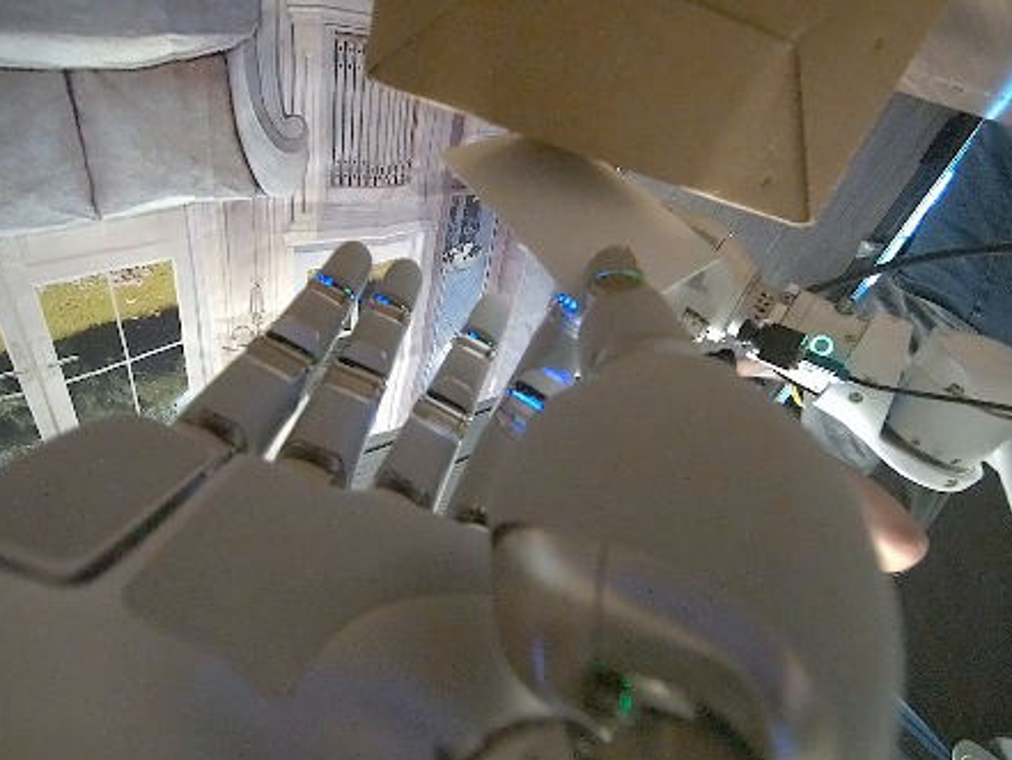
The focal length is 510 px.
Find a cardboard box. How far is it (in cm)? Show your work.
Pixel: (691, 60)
Edge pixels: (386, 84), (893, 84)
Size in pixels = 893 - 386 = 507 px
Physical size ≈ 14.4 cm
Distance from the camera = focal length * physical size / size in pixels = 510 * 14.4 / 507 = 14.5 cm
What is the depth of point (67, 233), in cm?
57.0
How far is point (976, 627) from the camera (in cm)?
155.5
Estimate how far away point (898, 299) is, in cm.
105.4
